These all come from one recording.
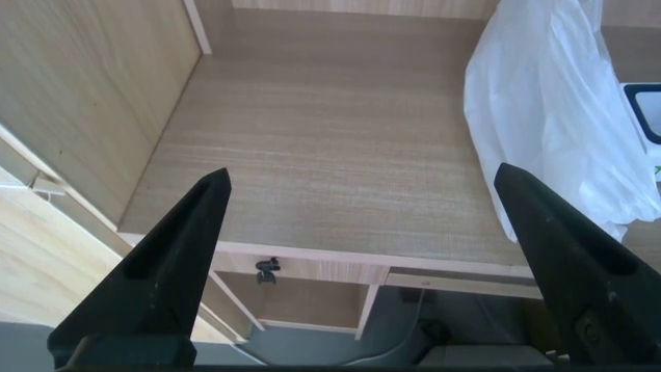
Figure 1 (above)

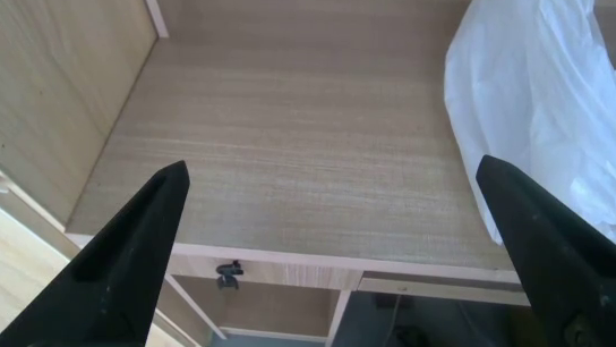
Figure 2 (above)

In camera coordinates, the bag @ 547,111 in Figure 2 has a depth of 12.6 in.
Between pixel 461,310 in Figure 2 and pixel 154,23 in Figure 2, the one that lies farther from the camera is pixel 461,310 in Figure 2.
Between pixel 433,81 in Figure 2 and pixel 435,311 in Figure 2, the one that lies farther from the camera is pixel 435,311 in Figure 2.
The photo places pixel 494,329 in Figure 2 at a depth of 38.1 in.
